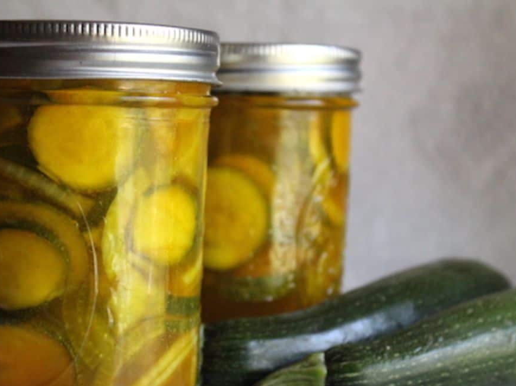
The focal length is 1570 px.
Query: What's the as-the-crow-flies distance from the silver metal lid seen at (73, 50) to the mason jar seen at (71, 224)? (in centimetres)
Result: 5.2
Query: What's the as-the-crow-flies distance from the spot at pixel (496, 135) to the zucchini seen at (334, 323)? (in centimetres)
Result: 21.7
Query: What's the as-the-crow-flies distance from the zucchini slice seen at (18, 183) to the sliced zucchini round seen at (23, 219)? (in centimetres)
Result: 1.1
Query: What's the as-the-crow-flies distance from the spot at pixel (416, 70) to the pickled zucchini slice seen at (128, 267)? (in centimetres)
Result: 30.3
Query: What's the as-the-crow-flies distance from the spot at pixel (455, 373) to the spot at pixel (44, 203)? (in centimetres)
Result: 16.6
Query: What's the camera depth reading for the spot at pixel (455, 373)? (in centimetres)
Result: 54.8
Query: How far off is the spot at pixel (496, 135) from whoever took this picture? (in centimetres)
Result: 74.8
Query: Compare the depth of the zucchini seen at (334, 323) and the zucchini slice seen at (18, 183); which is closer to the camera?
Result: zucchini slice
